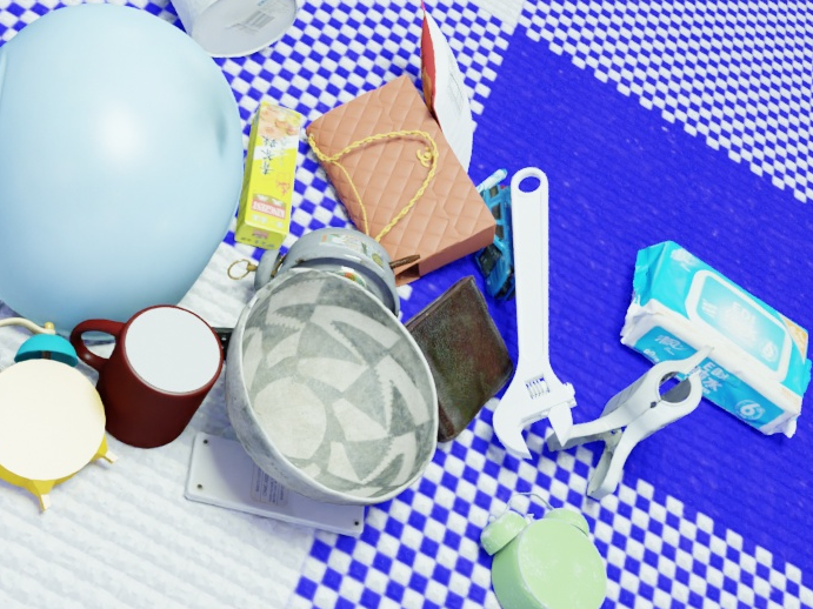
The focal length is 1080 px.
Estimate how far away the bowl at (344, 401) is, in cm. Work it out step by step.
Edge pixels: (320, 268), (320, 500)
Physical size across the view ≈ 17.1 cm
Apparent size = 500 − 268 = 232 px
Distance = focal length × physical size / apparent size = 1080 × 17.1 / 232 = 79.6 cm
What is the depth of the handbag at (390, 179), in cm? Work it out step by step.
Edge pixels: (355, 97), (449, 263)
Physical size across the view ≈ 17.2 cm
Apparent size = √((449 − 355)² + (263 − 97)²) = 191 px
Distance = focal length × physical size / apparent size = 1080 × 17.2 / 191 = 97.3 cm
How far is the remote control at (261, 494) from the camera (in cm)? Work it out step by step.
Edge pixels: (187, 468), (365, 510)
Physical size across the view ≈ 13.5 cm
Apparent size = √((365 − 187)² + (510 − 468)²) = 183 px
Distance = focal length × physical size / apparent size = 1080 × 13.5 / 183 = 79.7 cm
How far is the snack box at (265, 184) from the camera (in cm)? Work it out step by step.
Edge pixels: (281, 106), (259, 248)
Physical size across the view ≈ 12.7 cm
Apparent size = √((281 − 259)² + (248 − 106)²) = 144 px
Distance = focal length × physical size / apparent size = 1080 × 12.7 / 144 = 95.2 cm
